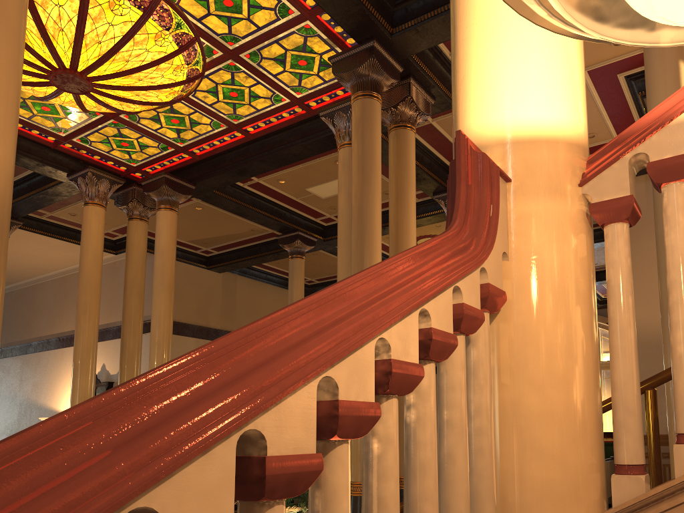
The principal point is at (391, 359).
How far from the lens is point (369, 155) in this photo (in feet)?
22.0

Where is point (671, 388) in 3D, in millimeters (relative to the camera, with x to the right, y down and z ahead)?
(2466, 247, 5036)

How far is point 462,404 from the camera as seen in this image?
1121mm

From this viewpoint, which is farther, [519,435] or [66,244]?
[66,244]

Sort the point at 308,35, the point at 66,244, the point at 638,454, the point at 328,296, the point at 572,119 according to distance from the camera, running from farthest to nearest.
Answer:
the point at 66,244, the point at 308,35, the point at 572,119, the point at 638,454, the point at 328,296

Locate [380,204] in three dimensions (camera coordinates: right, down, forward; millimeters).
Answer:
(-110, -1801, 6736)

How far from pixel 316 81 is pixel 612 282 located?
759cm

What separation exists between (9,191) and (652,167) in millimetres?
3492

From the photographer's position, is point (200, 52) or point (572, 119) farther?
point (200, 52)

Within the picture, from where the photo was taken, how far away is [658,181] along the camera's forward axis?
1310 millimetres

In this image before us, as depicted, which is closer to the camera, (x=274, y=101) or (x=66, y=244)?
(x=274, y=101)

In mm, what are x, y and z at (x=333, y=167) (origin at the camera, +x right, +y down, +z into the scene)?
(-1023, -3457, 10458)

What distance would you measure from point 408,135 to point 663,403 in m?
6.45

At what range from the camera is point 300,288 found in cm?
1283

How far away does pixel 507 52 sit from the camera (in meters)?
1.41

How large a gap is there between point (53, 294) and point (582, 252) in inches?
737

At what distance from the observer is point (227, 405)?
60cm

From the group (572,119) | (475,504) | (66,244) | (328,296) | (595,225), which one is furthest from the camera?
(66,244)

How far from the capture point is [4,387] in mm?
17908

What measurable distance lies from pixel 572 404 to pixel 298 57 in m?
7.40

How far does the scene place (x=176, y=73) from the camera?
7.14 meters

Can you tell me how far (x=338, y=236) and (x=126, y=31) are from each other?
3.29 meters

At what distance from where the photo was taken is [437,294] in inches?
40.0
